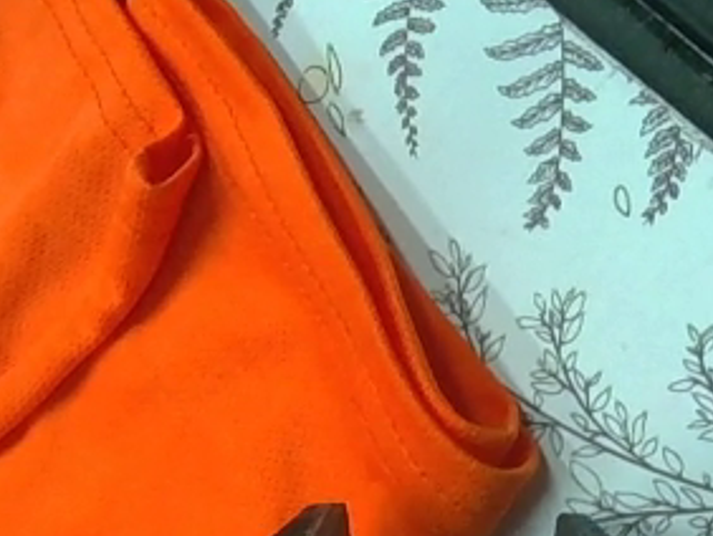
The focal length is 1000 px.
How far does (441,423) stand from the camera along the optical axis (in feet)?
0.475

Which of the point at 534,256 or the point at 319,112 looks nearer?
the point at 534,256

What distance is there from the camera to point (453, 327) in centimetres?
16.4

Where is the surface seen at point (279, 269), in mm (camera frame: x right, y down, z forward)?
(-13, 1, 179)

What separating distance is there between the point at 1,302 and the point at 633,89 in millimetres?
130

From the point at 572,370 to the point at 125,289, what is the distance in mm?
89

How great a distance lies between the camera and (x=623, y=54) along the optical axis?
0.162 metres

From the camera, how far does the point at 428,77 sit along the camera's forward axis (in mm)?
182

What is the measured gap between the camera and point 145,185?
190 mm

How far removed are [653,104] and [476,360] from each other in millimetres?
49

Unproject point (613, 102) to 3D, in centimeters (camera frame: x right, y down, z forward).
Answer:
(4.1, -2.6, 16.1)

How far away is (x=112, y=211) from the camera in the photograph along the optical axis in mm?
201

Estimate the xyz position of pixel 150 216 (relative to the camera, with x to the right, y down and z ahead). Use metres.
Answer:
(-0.038, -0.009, 0.191)

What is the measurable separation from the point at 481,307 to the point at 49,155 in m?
0.099

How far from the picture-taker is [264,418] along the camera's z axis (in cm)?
17.7

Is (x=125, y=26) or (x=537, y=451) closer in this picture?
(x=537, y=451)

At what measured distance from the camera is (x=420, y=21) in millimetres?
186

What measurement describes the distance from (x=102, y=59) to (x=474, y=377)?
0.335 feet

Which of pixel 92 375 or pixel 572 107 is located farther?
pixel 92 375

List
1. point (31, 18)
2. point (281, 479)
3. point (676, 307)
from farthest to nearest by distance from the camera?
point (31, 18) > point (281, 479) > point (676, 307)

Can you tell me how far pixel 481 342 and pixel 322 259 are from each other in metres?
0.030

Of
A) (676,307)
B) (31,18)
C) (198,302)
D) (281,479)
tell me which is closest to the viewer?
(676,307)

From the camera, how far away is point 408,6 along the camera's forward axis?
18.8cm
